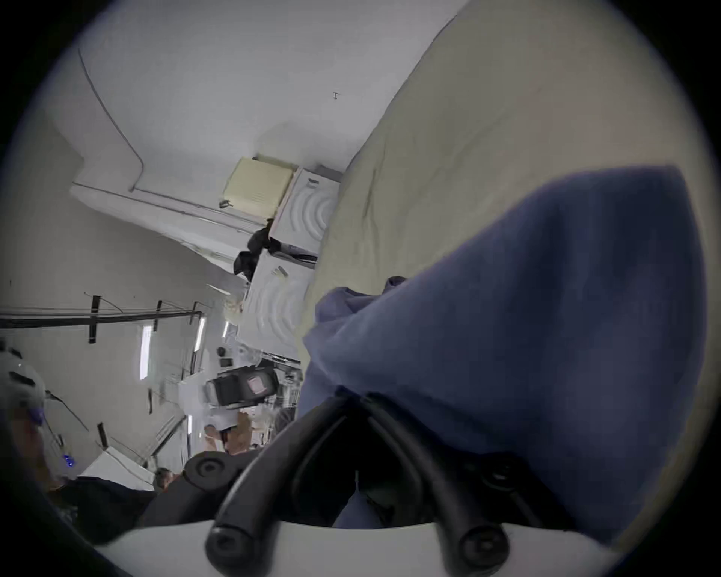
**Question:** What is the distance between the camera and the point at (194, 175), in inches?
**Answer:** Looks like 67.8 in.

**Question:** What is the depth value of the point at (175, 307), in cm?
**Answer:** Maybe 313.4 cm.

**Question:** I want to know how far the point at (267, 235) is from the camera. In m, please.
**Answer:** The camera is 1.270 m from the point at (267, 235).

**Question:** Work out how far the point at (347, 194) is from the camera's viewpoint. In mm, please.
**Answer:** The point at (347, 194) sits about 728 mm away.

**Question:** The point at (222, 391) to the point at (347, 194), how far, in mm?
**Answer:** Estimated: 711 mm.

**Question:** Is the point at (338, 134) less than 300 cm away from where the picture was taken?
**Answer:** Yes.

